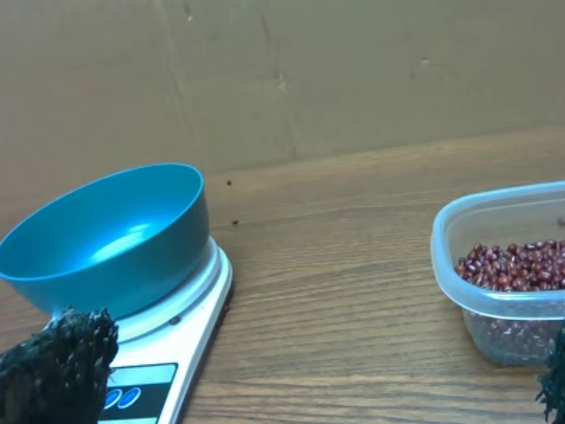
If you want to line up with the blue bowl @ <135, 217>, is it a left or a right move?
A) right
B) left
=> B) left
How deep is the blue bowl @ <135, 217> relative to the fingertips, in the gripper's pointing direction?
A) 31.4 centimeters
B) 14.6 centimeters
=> A) 31.4 centimeters
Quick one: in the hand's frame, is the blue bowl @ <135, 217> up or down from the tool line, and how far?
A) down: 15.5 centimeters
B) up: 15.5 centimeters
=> A) down: 15.5 centimeters
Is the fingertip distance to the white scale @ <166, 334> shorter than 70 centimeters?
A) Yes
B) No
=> A) Yes
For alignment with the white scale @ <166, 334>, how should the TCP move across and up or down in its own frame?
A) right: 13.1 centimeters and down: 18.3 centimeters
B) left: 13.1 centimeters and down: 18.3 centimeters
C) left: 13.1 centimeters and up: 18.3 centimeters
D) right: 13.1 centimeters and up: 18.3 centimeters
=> B) left: 13.1 centimeters and down: 18.3 centimeters
